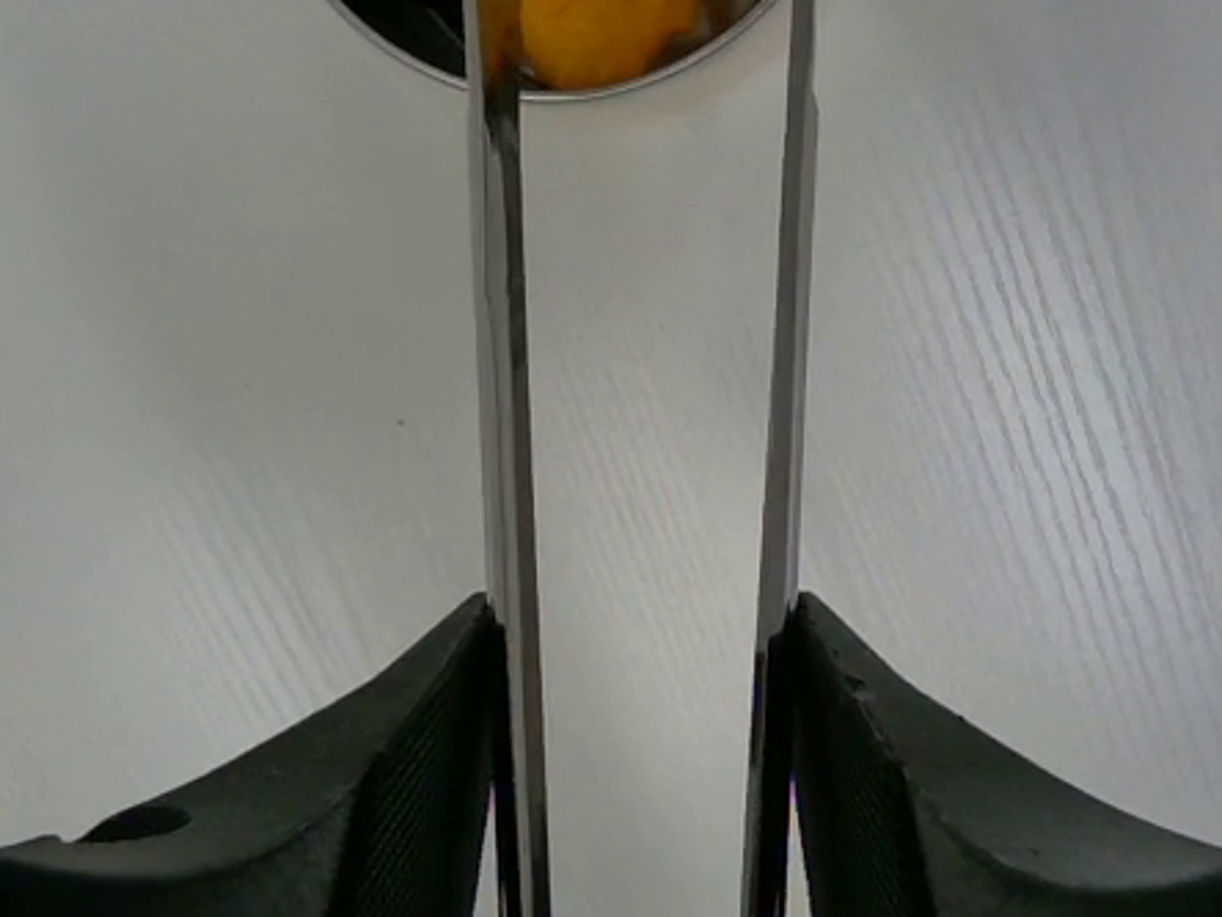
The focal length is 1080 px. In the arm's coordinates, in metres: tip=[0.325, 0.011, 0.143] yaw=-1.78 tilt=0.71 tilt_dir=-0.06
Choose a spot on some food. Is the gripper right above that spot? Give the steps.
Food: at (601, 17)
Going straight down, the gripper lands at: (708, 457)
Offset right in the image ≈ -0.019 m
Offset up in the image ≈ 0.095 m
Image right, in the arm's axes = (cos(yaw), sin(yaw)) = (cos(-1.78), sin(-1.78)) = (-0.208, -0.978)
Image up, in the arm's axes = (-sin(yaw), cos(yaw)) = (0.978, -0.208)
Move = offset right * image right + offset up * image up = -0.019 * (-0.208, -0.978) + 0.095 * (0.978, -0.208) = (0.097, -0.001) m
Target = tip + move = (0.325, 0.011) + (0.097, -0.001) = (0.422, 0.010) m
Distance to move = sqrt(0.097^2 + (-0.001)^2) = 0.097 m
Lined up (within 0.02 m)? 0.097 >= 0.02, so no
